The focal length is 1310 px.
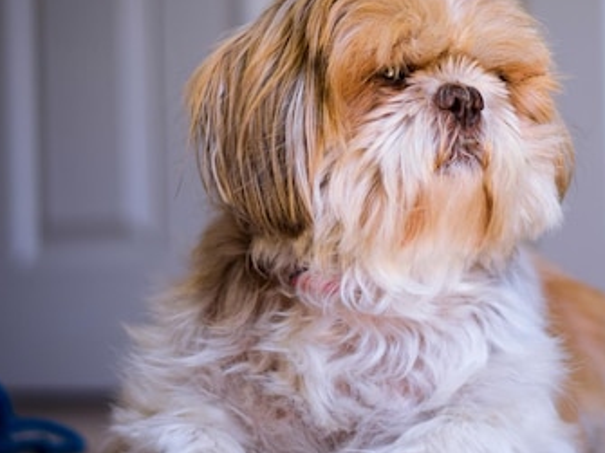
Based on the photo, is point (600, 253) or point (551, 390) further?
point (600, 253)

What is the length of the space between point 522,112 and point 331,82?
290 mm

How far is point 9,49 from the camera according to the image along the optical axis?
349 cm

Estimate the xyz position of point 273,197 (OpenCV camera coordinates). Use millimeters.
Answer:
(-35, -36, 1620)

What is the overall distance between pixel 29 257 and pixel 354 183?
1.97m

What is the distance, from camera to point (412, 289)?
5.46 ft

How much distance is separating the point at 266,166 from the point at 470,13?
0.33m

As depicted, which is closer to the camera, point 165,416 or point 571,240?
point 165,416

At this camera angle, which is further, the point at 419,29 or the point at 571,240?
the point at 571,240

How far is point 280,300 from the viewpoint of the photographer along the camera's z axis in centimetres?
169

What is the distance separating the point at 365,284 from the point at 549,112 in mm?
357

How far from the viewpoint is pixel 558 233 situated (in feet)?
9.67

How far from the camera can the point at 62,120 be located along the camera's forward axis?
3424mm

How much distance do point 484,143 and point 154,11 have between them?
73.0 inches

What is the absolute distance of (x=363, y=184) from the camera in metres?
1.61

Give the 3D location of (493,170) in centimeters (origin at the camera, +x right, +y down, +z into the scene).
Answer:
(24, -7, 164)

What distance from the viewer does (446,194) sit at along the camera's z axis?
1.63m

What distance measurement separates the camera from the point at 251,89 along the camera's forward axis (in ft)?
5.46

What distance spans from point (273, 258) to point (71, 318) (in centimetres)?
175

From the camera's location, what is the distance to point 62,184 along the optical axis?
11.2 feet

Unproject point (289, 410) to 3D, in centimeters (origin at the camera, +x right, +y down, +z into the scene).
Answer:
(-2, 23, 166)
